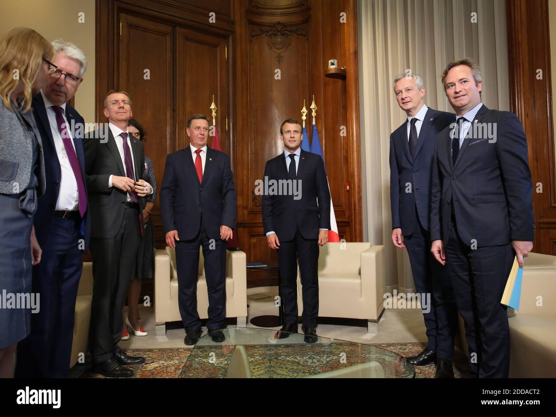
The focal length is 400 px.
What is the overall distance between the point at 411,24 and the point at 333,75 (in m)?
1.04

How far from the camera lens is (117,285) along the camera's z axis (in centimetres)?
245

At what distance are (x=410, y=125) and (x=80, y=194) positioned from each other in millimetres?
1951

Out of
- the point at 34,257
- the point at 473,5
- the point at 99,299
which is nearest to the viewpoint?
the point at 34,257

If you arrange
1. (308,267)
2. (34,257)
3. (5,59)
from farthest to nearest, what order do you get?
(308,267), (34,257), (5,59)

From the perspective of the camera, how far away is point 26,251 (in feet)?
4.35

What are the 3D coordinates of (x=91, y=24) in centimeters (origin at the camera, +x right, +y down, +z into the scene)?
(-198, -196, 430)

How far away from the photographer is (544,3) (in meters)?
3.46

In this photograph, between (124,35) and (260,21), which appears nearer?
(124,35)

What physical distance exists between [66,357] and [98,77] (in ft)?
10.9

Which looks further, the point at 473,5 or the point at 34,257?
the point at 473,5

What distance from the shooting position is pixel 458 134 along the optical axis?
2.03 m

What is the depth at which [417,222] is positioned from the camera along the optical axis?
2.46 metres

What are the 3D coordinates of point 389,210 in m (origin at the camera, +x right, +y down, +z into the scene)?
(1.28, 0.03, 4.64)

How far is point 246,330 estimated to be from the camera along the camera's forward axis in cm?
210

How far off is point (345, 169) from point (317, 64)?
4.86 ft

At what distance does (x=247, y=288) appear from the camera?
5.27m

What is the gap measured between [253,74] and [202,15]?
0.95m

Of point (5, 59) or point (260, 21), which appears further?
point (260, 21)

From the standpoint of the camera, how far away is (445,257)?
2.11 metres

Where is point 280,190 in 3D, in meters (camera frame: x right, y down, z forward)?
(0.02, -0.14, 3.11)

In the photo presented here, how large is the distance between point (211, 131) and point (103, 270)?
292 cm

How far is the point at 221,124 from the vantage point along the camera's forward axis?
5.22 meters
